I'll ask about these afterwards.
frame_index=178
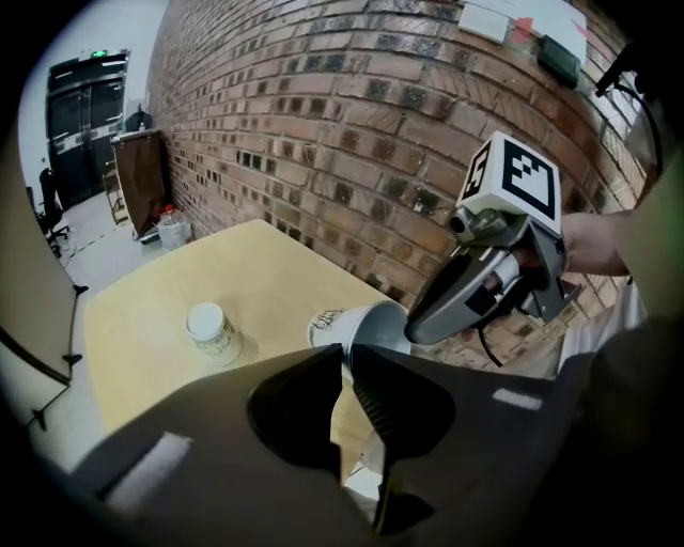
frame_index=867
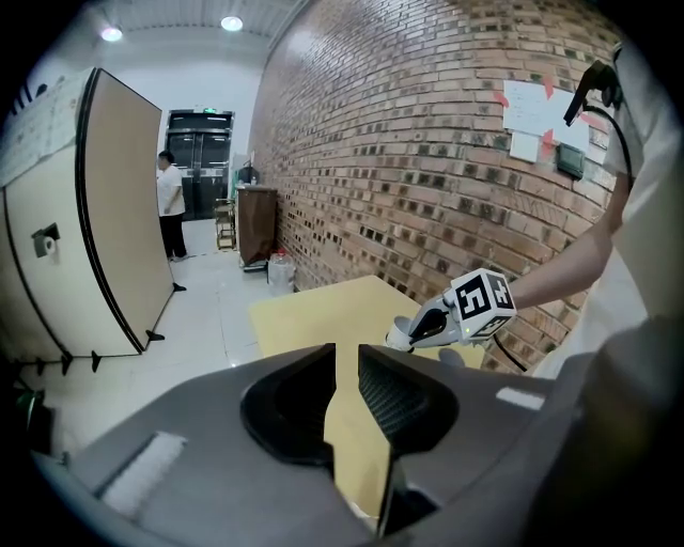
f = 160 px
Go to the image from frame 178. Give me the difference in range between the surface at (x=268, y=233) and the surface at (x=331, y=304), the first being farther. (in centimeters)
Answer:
13.4 centimetres, approximately.
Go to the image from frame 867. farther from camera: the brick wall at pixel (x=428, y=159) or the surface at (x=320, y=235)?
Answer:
The more distant is the surface at (x=320, y=235).
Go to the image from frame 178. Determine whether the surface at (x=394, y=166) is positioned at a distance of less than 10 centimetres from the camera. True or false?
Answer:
False.
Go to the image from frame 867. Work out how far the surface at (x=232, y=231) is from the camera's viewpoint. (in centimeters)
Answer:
It's 255.7 centimetres away.
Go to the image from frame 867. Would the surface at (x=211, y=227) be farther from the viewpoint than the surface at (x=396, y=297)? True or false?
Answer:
True.
